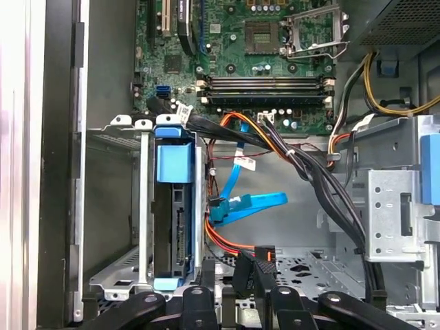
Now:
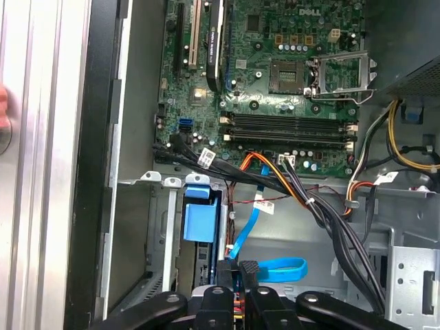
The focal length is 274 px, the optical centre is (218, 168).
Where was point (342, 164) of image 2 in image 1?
[322, 121]
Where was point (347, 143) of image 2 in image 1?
[325, 97]
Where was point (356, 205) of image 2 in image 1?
[337, 157]
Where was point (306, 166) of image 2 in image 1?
[286, 124]
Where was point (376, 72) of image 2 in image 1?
[348, 24]
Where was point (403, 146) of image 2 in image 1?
[382, 100]
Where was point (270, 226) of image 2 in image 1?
[255, 190]
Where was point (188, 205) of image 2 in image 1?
[159, 146]
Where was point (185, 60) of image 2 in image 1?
[158, 27]
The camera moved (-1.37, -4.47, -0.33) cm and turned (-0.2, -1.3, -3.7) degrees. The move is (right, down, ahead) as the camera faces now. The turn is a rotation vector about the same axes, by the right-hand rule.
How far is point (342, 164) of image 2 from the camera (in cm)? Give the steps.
In image 1: (322, 121)
Lens distortion: small
With the camera's turn undone = (322, 121) rotated by (0.2, 1.3, 3.7) degrees = (332, 127)
Disparity in y = 127 − 164 = -37 px
Pixels from centre = 127 − 168 = -41 px
Depth = (focal length × move down − pixels from centre × move ahead) ÷ disparity = (274 × (-4.47) − (-41) × (-0.33)) ÷ (-37) = (-1224.78 − 13.53) ÷ (-37) = -1238.31 ÷ (-37) = 33.5 cm
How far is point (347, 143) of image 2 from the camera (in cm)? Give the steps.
In image 1: (325, 97)
Lens distortion: small
With the camera's turn undone = (325, 97) rotated by (0.2, 1.3, 3.7) degrees = (337, 103)
Disparity in y = 103 − 143 = -40 px
Pixels from centre = 103 − 168 = -65 px
Depth = (focal length × move down − pixels from centre × move ahead) ÷ disparity = (274 × (-4.47) − (-65) × (-0.33)) ÷ (-40) = (-1224.78 − 21.45) ÷ (-40) = -1246.23 ÷ (-40) = 31.2 cm
